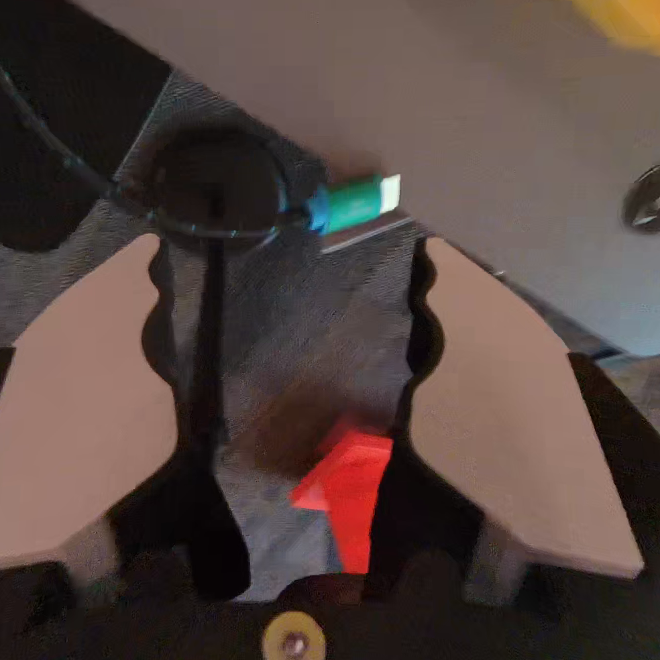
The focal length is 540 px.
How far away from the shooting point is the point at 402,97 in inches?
7.61

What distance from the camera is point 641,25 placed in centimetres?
14.9

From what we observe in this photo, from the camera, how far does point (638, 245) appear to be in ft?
0.801

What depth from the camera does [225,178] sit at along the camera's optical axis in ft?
2.860

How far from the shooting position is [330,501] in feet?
4.316

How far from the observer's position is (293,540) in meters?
1.555

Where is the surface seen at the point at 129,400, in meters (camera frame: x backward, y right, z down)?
(-0.080, -0.030, 0.010)

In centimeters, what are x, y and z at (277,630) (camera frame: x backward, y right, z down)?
(-5.5, -0.5, 2.8)

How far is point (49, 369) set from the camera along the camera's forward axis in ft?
0.274

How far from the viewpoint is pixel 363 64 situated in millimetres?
185

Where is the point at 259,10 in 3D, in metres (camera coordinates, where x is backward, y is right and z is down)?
(-0.170, -0.025, -0.108)

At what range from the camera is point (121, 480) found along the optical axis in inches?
2.74

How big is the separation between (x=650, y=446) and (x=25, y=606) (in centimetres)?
8.0
